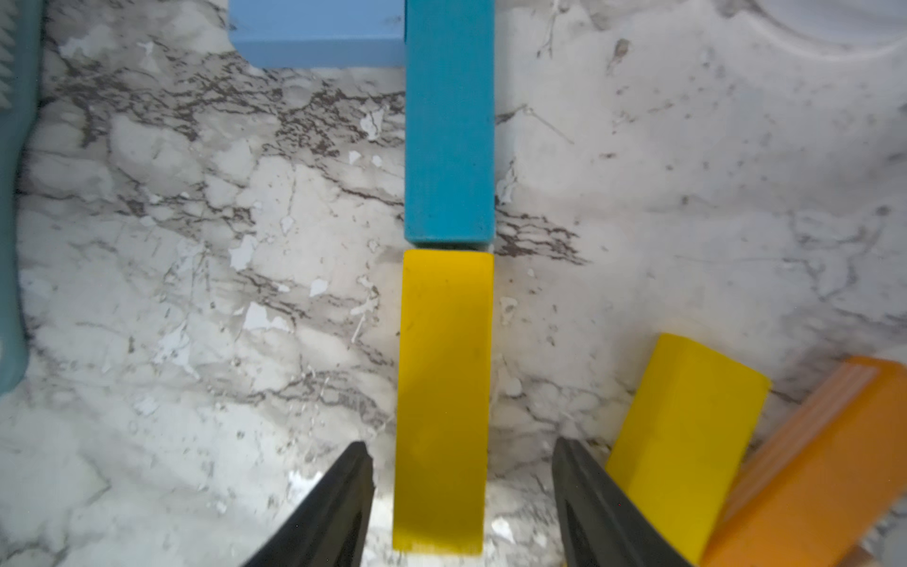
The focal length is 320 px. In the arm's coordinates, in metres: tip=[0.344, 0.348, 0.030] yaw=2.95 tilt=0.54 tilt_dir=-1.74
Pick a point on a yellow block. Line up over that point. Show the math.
Yellow block: pixel (445, 317)
Where the gripper would land: (457, 452)
Gap right in the image ≈ -0.004 m
Gap up in the image ≈ 0.040 m
Image right, in the arm's axes = (cos(yaw), sin(yaw)) = (cos(2.95), sin(2.95)) = (-0.982, 0.190)
Image up, in the arm's axes = (-sin(yaw), cos(yaw)) = (-0.190, -0.982)
Move = gap right * image right + gap up * image up = -0.004 * (-0.982, 0.190) + 0.040 * (-0.190, -0.982) = (-0.004, -0.040) m
New position = tip + move = (0.344, 0.348) + (-0.004, -0.040) = (0.340, 0.308) m
Distance to move = sqrt((-0.004)^2 + (-0.040)^2) = 0.040 m
Lined up before moving (within 0.02 m)? 0.040 >= 0.02, so no
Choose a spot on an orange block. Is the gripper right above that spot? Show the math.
Orange block: pixel (823, 479)
Where the gripper would land: (457, 452)
Gap right in the image ≈ 0.117 m
Gap up in the image ≈ -0.007 m
Image right, in the arm's axes = (cos(yaw), sin(yaw)) = (cos(2.95), sin(2.95)) = (-0.982, 0.190)
Image up, in the arm's axes = (-sin(yaw), cos(yaw)) = (-0.190, -0.982)
Move = gap right * image right + gap up * image up = 0.117 * (-0.982, 0.190) + (-0.007) * (-0.190, -0.982) = (-0.114, 0.029) m
New position = tip + move = (0.344, 0.348) + (-0.114, 0.029) = (0.230, 0.377) m
Distance to move = sqrt((-0.114)^2 + 0.029^2) = 0.118 m
Lined up (within 0.02 m)? 0.118 >= 0.02, so no
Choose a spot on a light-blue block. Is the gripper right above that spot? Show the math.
Light-blue block: pixel (300, 34)
Where the gripper would land: (457, 452)
Gap right in the image ≈ -0.054 m
Gap up in the image ≈ 0.127 m
Image right, in the arm's axes = (cos(yaw), sin(yaw)) = (cos(2.95), sin(2.95)) = (-0.982, 0.190)
Image up, in the arm's axes = (-sin(yaw), cos(yaw)) = (-0.190, -0.982)
Move = gap right * image right + gap up * image up = -0.054 * (-0.982, 0.190) + 0.127 * (-0.190, -0.982) = (0.029, -0.135) m
New position = tip + move = (0.344, 0.348) + (0.029, -0.135) = (0.373, 0.213) m
Distance to move = sqrt(0.029^2 + (-0.135)^2) = 0.138 m
Lined up (within 0.02 m)? 0.138 >= 0.02, so no
